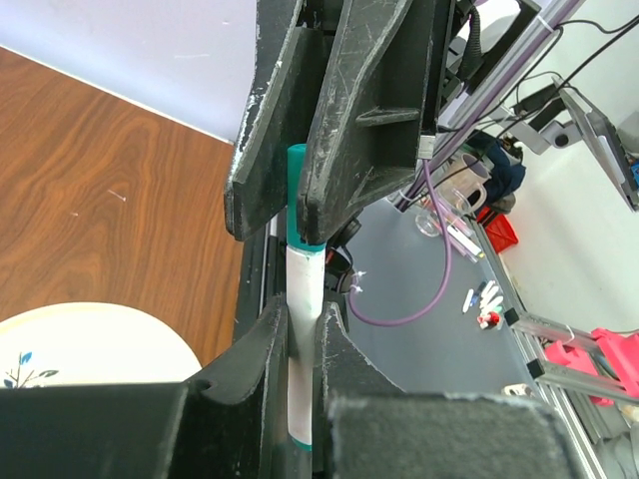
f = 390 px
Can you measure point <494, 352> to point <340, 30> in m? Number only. 0.699
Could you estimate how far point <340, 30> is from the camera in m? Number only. 0.107
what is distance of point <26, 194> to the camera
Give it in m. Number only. 0.437
